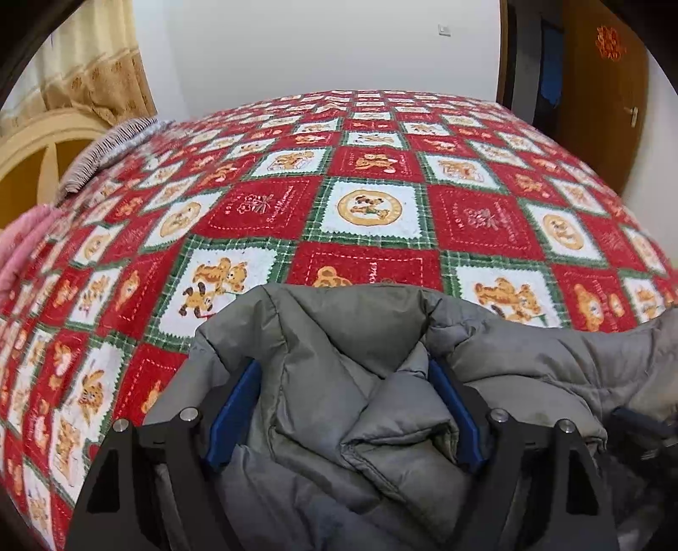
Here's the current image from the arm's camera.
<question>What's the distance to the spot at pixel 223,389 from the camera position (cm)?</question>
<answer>8.2 cm.</answer>
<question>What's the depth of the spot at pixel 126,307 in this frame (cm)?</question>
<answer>14.0 cm.</answer>
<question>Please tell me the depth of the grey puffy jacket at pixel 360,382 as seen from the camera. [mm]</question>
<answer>103 mm.</answer>
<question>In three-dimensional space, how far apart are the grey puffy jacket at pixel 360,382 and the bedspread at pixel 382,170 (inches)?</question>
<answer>7.9 in.</answer>
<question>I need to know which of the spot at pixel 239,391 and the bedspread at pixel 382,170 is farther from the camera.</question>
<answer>The bedspread at pixel 382,170.</answer>
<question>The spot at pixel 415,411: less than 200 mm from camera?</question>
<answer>Yes.</answer>
